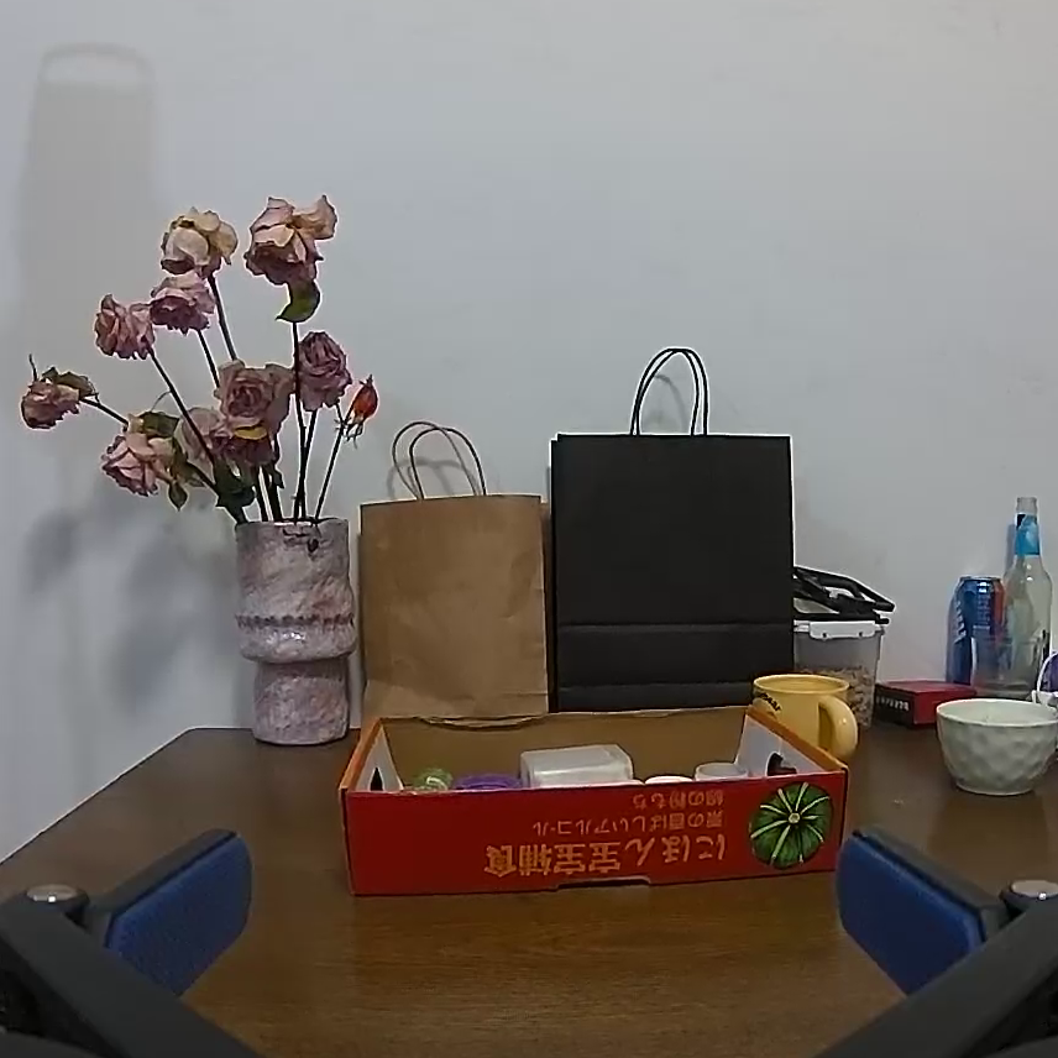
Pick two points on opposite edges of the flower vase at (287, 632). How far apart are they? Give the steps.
Physical span ≈ 12.5 cm
Edges: (240, 634), (356, 631)
Apparent span = sqrt((356 - 240)^2 + (634 - 631)^2) = 116 px
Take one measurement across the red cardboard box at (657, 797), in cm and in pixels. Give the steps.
Physical span ≈ 32.1 cm
Edges: (343, 809), (844, 791)
Apparent span = sqrt((844 - 343)^2 + (809 - 791)^2) = 501 px
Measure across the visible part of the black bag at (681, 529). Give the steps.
Physical span ≈ 25.5 cm
Edges: (551, 529), (792, 529)
Apparent span = 792 - 551 = 241 px
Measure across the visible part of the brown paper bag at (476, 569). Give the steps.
Physical span ≈ 20.9 cm
Edges: (358, 572), (542, 568)
Apparent span = sqrt((542 - 358)^2 + (572 - 568)^2) = 184 px
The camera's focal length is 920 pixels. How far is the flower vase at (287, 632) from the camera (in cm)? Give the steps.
Depth = focal length * physical span / apparent span = 920 * 12.5 / 116 = 99.1 cm
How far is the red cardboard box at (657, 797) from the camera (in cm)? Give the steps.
Depth = focal length * physical span / apparent span = 920 * 32.1 / 501 = 58.9 cm
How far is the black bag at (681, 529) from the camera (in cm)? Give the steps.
Depth = focal length * physical span / apparent span = 920 * 25.5 / 241 = 97.3 cm
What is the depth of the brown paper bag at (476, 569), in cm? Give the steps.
Depth = focal length * physical span / apparent span = 920 * 20.9 / 184 = 104.5 cm
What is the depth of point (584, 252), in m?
1.03
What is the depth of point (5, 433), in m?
1.03
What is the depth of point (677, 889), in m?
0.57
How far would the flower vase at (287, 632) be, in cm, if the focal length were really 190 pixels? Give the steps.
Depth = focal length * physical span / apparent span = 190 * 12.5 / 116 = 20.5 cm
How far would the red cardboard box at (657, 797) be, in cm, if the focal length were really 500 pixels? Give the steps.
Depth = focal length * physical span / apparent span = 500 * 32.1 / 501 = 32.0 cm
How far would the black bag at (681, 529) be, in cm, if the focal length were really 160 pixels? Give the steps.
Depth = focal length * physical span / apparent span = 160 * 25.5 / 241 = 16.9 cm
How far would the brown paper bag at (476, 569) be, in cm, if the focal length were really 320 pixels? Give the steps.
Depth = focal length * physical span / apparent span = 320 * 20.9 / 184 = 36.3 cm
